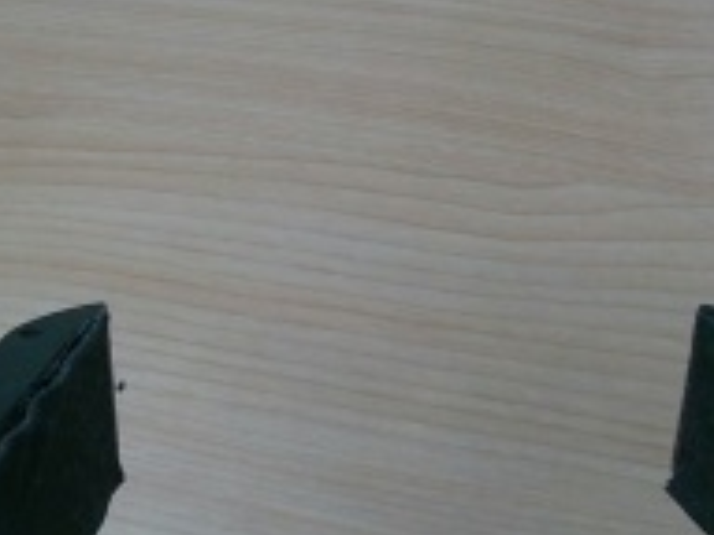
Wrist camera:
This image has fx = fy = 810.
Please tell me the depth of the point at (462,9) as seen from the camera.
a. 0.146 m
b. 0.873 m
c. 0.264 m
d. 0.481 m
c.

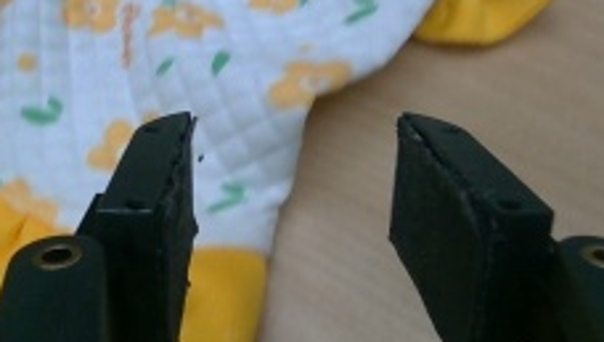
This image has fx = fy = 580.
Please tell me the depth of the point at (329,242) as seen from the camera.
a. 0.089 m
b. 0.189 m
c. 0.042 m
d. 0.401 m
b.

